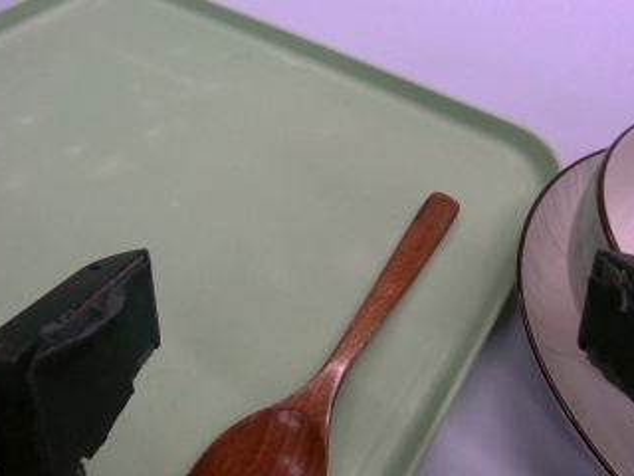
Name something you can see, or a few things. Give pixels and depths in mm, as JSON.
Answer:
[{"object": "spoon", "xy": [377, 298], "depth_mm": 175}]

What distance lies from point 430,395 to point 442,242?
0.070 metres

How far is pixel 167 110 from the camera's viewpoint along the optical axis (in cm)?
25.7

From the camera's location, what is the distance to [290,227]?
0.674 feet

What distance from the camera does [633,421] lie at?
148 millimetres

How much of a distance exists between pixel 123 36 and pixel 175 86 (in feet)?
0.249

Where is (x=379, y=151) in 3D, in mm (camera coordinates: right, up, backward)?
(34, 46, -231)

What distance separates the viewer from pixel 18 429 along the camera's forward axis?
5.7cm

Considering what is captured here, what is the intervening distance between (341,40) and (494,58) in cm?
10.3

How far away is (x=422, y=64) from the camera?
279mm

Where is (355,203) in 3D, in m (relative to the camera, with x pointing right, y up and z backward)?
(0.019, 0.017, -0.212)

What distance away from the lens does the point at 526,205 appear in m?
0.207

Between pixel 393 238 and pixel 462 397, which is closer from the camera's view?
pixel 462 397

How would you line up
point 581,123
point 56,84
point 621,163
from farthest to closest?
point 56,84 > point 581,123 > point 621,163

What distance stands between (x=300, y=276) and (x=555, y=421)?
0.114 metres

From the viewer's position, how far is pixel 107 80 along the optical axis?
27.6 cm

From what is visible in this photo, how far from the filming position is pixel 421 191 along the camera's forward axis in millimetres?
215

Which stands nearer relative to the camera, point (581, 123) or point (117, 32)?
point (581, 123)
